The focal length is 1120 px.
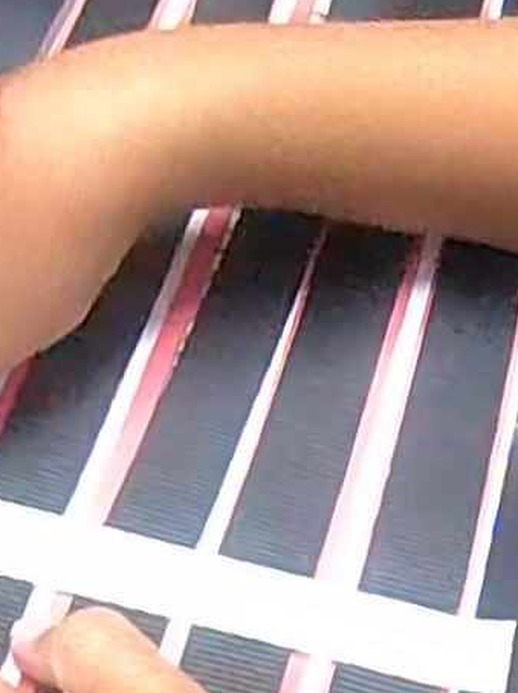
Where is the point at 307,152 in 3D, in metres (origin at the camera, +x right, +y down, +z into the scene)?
(0.012, -0.047, 0.275)

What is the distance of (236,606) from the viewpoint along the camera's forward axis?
272mm

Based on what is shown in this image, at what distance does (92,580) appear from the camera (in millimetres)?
276

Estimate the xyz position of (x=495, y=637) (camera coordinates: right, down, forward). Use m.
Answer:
(0.057, 0.070, 0.262)

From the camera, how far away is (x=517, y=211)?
29.8 cm

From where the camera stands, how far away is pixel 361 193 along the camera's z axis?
0.958 feet

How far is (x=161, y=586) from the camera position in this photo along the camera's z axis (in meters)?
0.275

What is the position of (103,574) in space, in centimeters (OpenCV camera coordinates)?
(-3.8, 5.6, 27.7)

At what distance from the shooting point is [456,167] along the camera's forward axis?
288 mm

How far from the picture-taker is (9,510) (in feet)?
0.945

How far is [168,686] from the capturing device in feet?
0.781

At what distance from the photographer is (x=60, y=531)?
285mm
